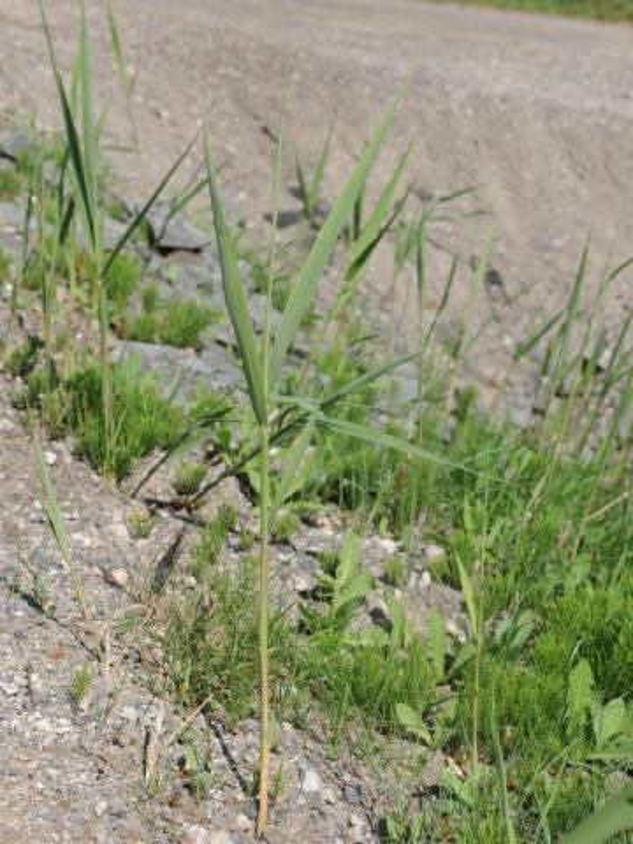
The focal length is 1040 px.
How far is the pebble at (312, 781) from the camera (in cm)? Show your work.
Endpoints: (310, 767), (310, 794)
True size ≈ 5.9 cm
Size in pixels = 794 - 767 = 27 px
Distance = focal length · true size / size in pixels = 1040 · 5.9 / 27 = 227.3 cm
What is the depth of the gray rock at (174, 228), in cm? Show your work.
Endpoints: (149, 236), (207, 237)
True size ≈ 25.3 cm
Size in pixels = √((207 - 149)² + (237 - 236)²) = 58 px
Distance = focal length · true size / size in pixels = 1040 · 25.3 / 58 = 453.7 cm
